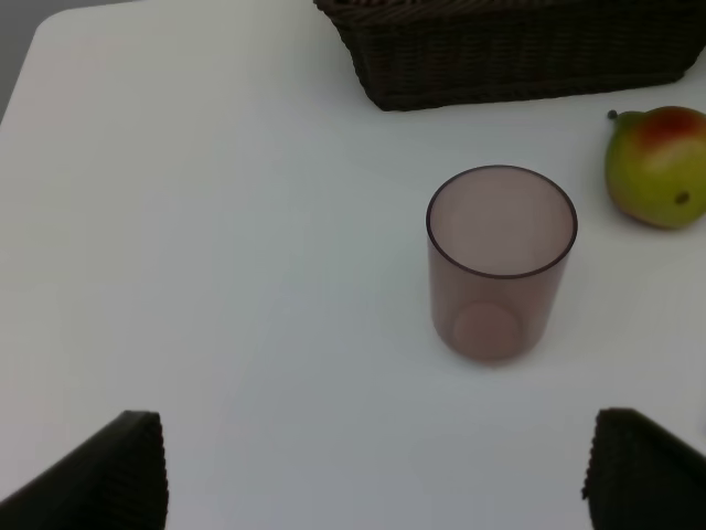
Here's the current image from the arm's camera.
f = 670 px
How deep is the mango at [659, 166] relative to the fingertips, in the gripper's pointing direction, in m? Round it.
0.24 m
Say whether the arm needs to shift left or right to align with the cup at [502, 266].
Right
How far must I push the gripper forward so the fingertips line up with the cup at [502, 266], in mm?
211 mm
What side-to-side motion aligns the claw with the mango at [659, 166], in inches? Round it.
Right: 6 in
